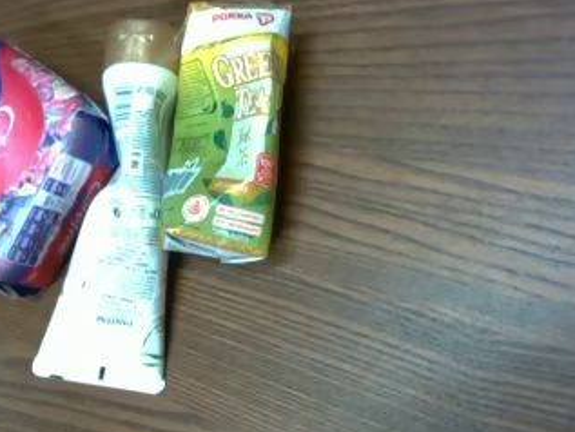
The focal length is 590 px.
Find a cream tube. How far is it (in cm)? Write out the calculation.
Position in the image: (100, 349)
Edge pixels: (97, 383), (153, 23)
Apparent size = sqrt((153 - 97)^2 + (383 - 23)^2) = 364 px
Actual size: about 20.9 cm
Depth = focal length * actual size / apparent size = 590 * 20.9 / 364 = 33.9 cm
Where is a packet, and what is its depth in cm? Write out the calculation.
Position in the image: (234, 51)
Edge pixels: (213, 257), (236, 2)
Apparent size = sqrt((236 - 213)^2 + (257 - 2)^2) = 256 px
Actual size: about 12.9 cm
Depth = focal length * actual size / apparent size = 590 * 12.9 / 256 = 29.7 cm
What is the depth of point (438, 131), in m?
0.293
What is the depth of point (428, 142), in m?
0.295
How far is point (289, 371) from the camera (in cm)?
32.0
